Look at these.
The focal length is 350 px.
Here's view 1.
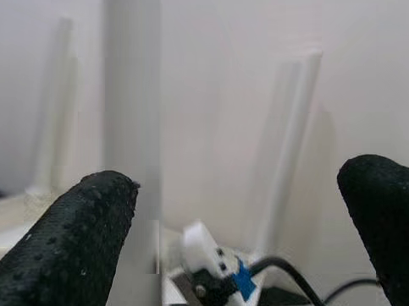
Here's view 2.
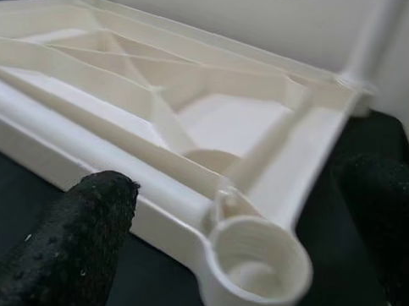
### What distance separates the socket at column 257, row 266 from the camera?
0.195 m

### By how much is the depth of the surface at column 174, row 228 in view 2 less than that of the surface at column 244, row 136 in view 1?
0.411 m

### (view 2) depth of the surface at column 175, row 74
0.415 m

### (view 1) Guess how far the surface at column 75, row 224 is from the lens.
0.070 m

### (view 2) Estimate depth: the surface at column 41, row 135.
0.262 m

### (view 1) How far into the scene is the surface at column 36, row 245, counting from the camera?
0.063 m

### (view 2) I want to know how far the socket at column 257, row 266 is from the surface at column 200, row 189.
0.058 m

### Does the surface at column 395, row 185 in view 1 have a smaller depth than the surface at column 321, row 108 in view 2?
Yep

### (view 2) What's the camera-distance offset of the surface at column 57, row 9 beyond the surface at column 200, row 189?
0.315 m

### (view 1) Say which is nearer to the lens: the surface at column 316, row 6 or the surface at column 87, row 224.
The surface at column 87, row 224

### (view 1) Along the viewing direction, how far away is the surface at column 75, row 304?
0.066 m

